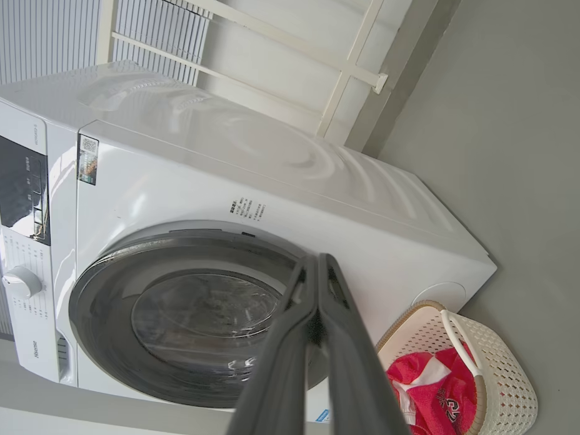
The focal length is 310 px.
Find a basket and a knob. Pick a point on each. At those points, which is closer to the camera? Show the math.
Basket: pixel (431, 330), depth ≈ 54.9 cm
Knob: pixel (20, 281), depth ≈ 47.9 cm
Compare the depths: 47.9 < 54.9
Closer: knob
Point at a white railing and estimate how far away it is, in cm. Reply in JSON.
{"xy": [348, 67], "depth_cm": 105.1}
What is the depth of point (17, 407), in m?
1.398
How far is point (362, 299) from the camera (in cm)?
53.7
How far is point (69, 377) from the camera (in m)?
0.622
